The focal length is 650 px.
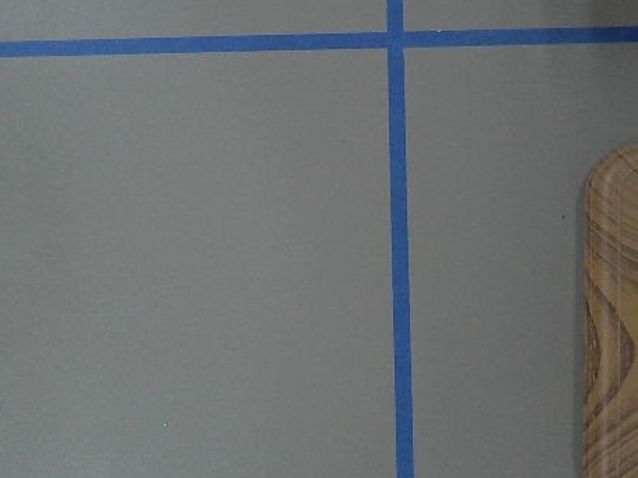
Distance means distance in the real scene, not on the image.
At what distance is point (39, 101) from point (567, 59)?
325 millimetres

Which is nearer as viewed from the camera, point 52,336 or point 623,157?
point 623,157

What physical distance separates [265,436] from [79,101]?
23.5cm

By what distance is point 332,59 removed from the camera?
39.4 centimetres

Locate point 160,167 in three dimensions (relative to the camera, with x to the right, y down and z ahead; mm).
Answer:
(-97, -44, 398)

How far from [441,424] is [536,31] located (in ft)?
0.80

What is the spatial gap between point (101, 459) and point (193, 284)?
11.8cm

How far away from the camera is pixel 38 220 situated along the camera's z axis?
40.2 cm

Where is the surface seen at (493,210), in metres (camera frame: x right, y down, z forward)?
(0.105, -0.017, 0.389)

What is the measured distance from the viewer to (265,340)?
0.39 metres

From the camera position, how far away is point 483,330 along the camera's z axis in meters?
0.39

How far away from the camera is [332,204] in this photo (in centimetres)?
39.3

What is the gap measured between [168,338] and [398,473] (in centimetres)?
15.8

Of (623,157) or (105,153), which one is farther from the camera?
(105,153)

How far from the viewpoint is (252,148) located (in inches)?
15.58

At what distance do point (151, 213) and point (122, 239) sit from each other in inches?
0.95

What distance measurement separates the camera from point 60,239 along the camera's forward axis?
1.315 feet

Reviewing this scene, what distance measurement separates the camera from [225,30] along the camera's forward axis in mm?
397

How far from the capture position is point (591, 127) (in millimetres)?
386

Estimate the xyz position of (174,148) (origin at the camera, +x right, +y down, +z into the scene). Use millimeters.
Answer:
(-89, -56, 398)
